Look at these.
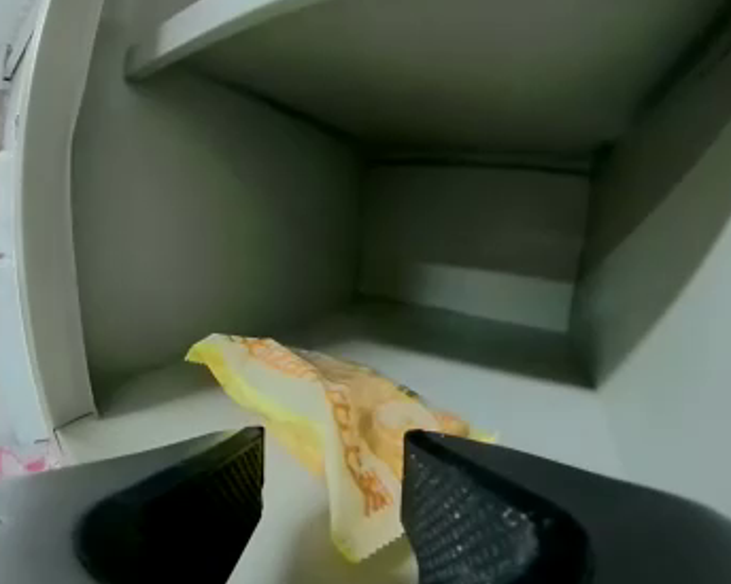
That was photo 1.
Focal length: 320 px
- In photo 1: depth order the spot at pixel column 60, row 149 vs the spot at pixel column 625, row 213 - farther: the spot at pixel column 625, row 213
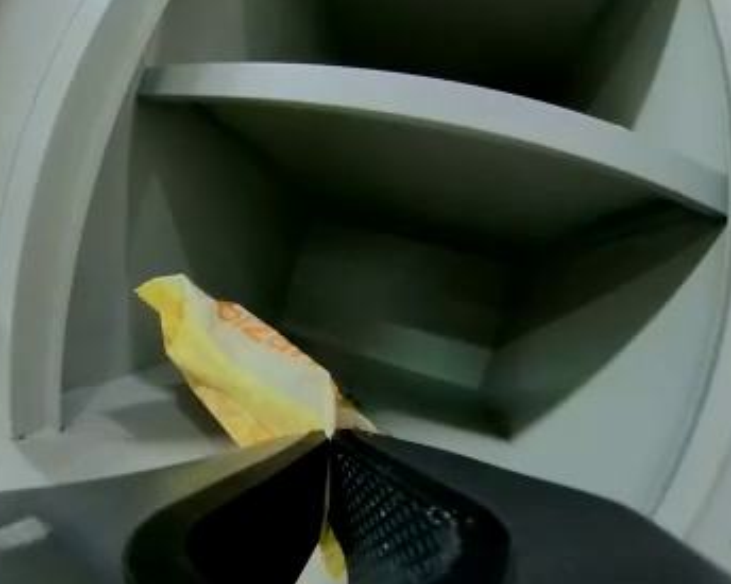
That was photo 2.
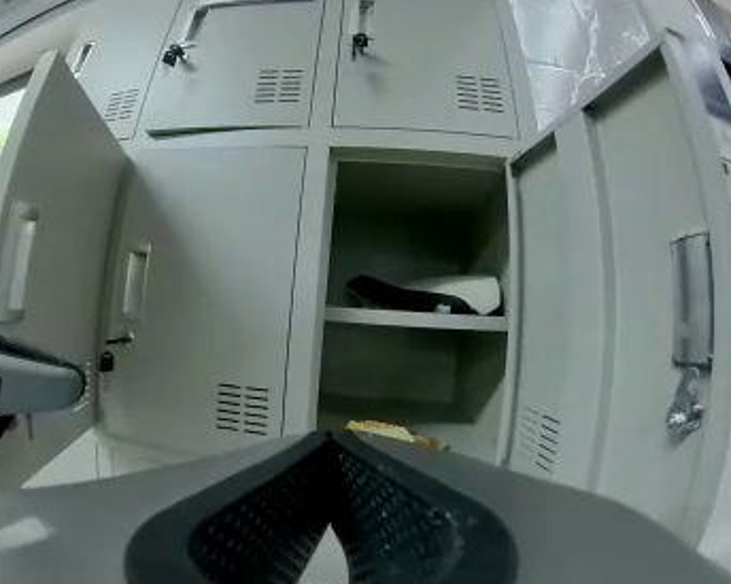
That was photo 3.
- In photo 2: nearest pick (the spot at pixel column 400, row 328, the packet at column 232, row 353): the packet at column 232, row 353
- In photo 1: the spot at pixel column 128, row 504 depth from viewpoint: 1.6 inches
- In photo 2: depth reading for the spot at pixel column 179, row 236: 8.9 inches
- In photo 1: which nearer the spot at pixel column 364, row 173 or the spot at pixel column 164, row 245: the spot at pixel column 164, row 245
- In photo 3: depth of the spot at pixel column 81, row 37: 16.5 inches
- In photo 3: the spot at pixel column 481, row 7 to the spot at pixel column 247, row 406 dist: 27.9 inches
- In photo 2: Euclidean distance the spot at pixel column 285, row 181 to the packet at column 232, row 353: 12.2 inches
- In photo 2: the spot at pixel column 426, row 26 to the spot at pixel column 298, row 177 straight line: 9.6 inches
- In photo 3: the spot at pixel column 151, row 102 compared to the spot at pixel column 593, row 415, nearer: the spot at pixel column 593, row 415
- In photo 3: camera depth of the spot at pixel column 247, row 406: 14.6 inches
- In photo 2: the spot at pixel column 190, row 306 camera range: 5.0 inches
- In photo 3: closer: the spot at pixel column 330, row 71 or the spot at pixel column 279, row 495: the spot at pixel column 279, row 495
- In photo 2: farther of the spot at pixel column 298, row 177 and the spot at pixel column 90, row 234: the spot at pixel column 298, row 177
